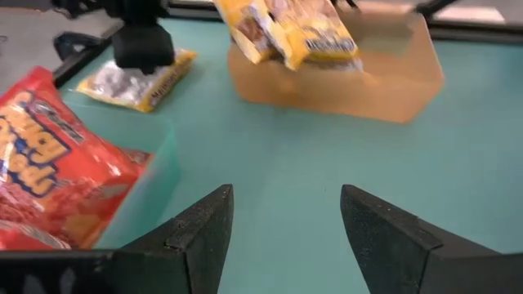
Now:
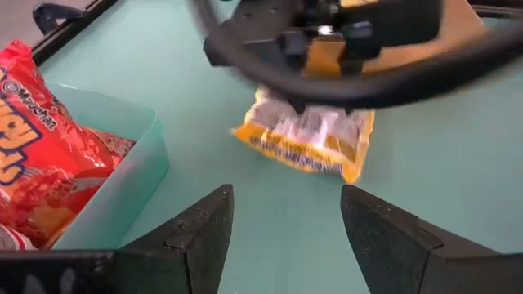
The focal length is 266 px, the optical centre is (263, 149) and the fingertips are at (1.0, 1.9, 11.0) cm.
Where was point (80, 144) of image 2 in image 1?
[105, 155]
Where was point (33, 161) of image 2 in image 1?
[63, 173]
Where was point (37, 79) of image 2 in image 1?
[60, 100]
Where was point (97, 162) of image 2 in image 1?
[122, 172]
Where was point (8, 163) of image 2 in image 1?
[41, 176]
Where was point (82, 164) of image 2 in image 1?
[109, 174]
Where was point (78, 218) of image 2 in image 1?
[109, 224]
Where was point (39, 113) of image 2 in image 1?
[67, 129]
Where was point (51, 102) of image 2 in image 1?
[76, 119]
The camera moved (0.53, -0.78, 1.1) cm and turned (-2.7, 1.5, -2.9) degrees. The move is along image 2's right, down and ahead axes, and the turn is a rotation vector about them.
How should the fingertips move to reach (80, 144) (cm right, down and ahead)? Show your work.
In image 1: (105, 155)
Lens distortion: small
Corrected for the turn = (105, 155) rotated by (2.7, -1.5, 2.9) degrees = (96, 134)
Shift in x = 96 - 80 = 16 px
Pixels from centre = 96 - 263 = -167 px
Depth = (focal length × move right - pixels from centre × move ahead) / shift = (266 × 0.53 - (-167) × 1.1) / 16 = (140.98 - (-183.7)) / 16 = 324.68 / 16 = 20.3 cm
Right of the camera ≈ -14.2 cm
Down from the camera ≈ -0.4 cm
Offset = (right, down, depth) - fingertips = (-14.2, -0.4, 20.3) - (1.0, 1.9, 11.0) = (-15.2, -2.3, 9.3) cm
Between the fingers? no
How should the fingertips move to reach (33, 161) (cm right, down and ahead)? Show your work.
In image 1: (63, 173)
Lens distortion: small
Corrected for the turn = (63, 173) rotated by (2.7, -1.5, 2.9) degrees = (52, 150)
Shift in x = 52 - 33 = 19 px
Pixels from centre = 52 - 263 = -211 px
Depth = (focal length × move right - pixels from centre × move ahead) / shift = (266 × 0.53 - (-211) × 1.1) / 19 = (140.98 - (-232.1)) / 19 = 373.08 / 19 = 19.6 cm
Right of the camera ≈ -17.3 cm
Down from the camera ≈ 0.9 cm
Offset = (right, down, depth) - fingertips = (-17.3, 0.9, 19.6) - (1.0, 1.9, 11.0) = (-18.3, -1.0, 8.6) cm
Between the fingers? no
